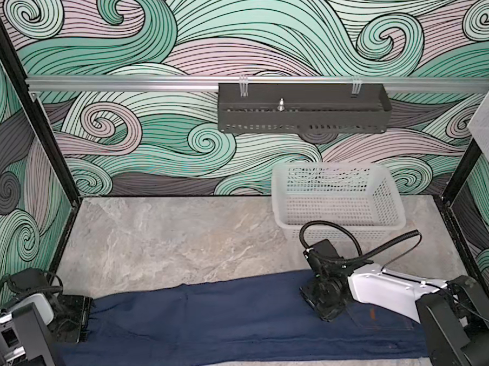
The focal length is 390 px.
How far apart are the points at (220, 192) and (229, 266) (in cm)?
30.1
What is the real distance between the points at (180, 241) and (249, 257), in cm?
20.7
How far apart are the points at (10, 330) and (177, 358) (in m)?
0.449
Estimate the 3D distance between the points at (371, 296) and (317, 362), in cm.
31.0
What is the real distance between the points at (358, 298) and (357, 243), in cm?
28.1
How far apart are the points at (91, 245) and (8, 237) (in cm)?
21.9
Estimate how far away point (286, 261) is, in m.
1.090
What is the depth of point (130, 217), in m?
1.202
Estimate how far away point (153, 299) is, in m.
0.996
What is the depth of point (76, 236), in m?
1.144
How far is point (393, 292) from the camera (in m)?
0.611
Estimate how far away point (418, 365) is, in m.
0.900
